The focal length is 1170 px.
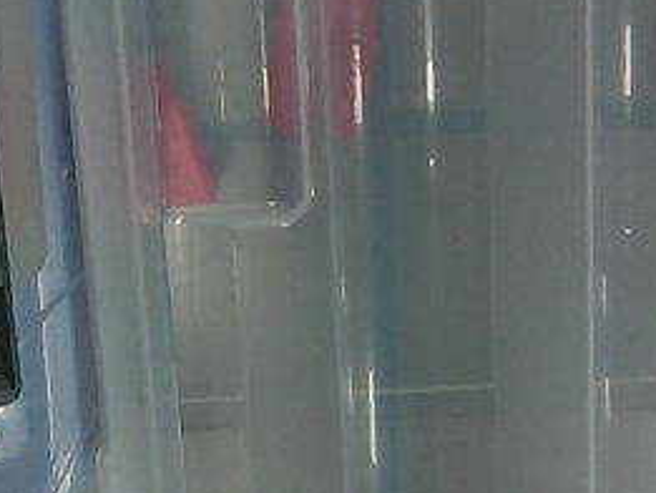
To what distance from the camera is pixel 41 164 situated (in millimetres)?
370

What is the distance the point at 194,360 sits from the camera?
1.500 feet

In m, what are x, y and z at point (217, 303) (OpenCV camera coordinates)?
(-0.043, 0.022, 0.453)

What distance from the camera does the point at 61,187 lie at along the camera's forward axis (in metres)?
0.392

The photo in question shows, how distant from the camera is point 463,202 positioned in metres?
0.452

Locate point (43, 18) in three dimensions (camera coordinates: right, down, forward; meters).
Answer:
(-0.093, -0.075, 0.375)

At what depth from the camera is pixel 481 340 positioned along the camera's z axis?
18.32 inches

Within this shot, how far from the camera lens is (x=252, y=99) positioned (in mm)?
436

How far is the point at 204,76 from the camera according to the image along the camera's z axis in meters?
0.432

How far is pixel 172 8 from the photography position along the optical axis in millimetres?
425

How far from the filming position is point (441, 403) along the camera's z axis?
47.0 centimetres
